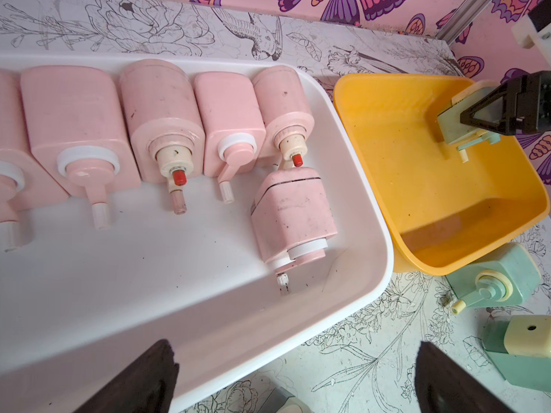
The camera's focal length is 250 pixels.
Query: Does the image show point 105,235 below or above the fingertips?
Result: Above
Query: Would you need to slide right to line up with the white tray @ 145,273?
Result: No
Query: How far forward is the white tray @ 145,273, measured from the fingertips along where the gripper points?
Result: 4.3 inches
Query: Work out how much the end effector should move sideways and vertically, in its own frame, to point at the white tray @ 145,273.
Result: Left 5.2 inches, down 2.1 inches
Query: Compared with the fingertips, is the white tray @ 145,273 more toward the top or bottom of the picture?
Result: Top
